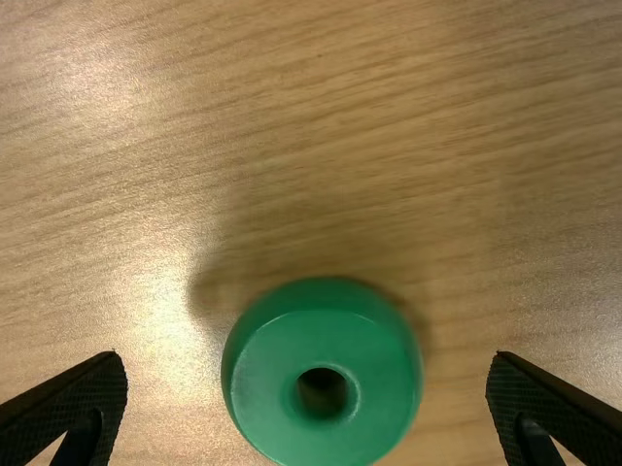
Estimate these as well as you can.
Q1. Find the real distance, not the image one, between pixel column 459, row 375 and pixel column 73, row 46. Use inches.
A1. 6.0 inches

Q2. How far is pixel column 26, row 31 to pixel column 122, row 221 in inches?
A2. 2.4 inches

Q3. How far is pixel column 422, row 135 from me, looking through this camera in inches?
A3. 4.2 inches

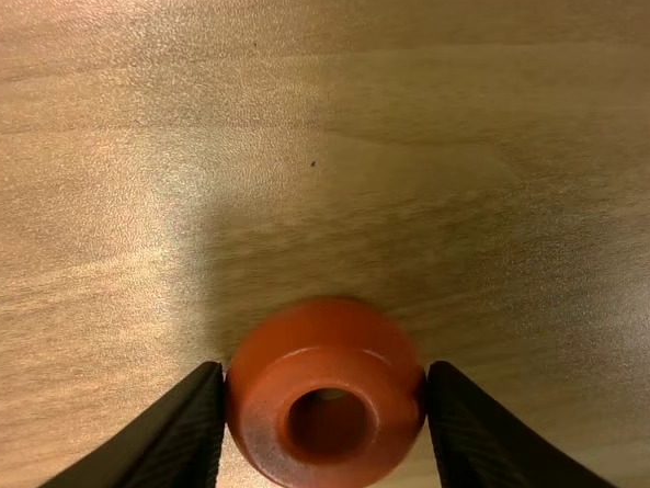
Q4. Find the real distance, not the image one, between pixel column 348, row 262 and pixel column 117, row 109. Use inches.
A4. 2.2 inches

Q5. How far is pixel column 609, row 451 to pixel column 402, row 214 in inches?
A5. 3.6 inches

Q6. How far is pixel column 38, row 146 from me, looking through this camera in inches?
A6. 3.3 inches

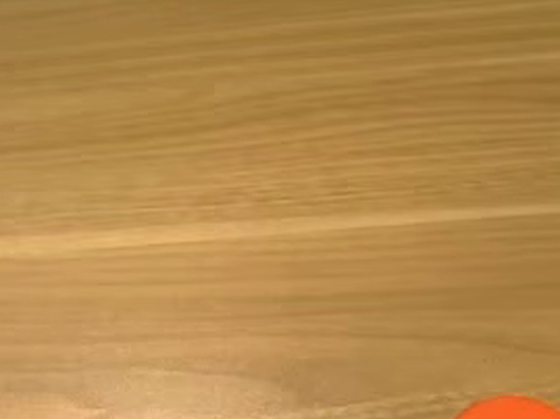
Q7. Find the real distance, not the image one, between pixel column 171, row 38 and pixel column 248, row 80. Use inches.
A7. 2.5 inches

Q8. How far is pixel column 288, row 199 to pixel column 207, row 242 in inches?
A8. 1.5 inches

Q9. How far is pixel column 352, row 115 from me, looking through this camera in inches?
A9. 14.4 inches

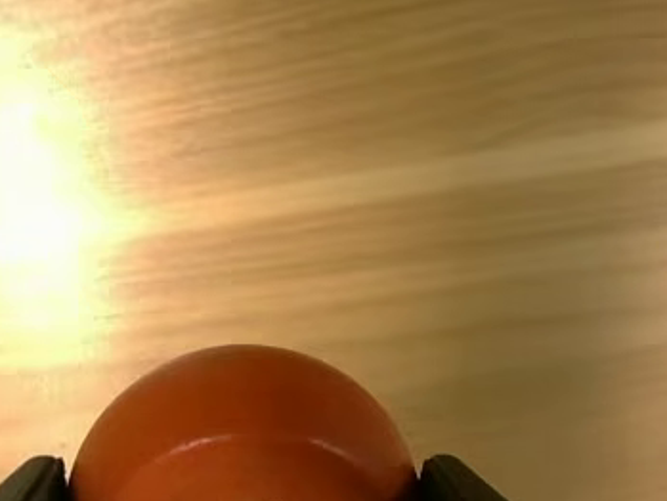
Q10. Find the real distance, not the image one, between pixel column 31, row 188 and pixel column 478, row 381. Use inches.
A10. 6.8 inches

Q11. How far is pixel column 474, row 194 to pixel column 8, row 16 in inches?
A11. 6.1 inches

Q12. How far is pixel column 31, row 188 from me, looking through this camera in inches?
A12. 8.8 inches

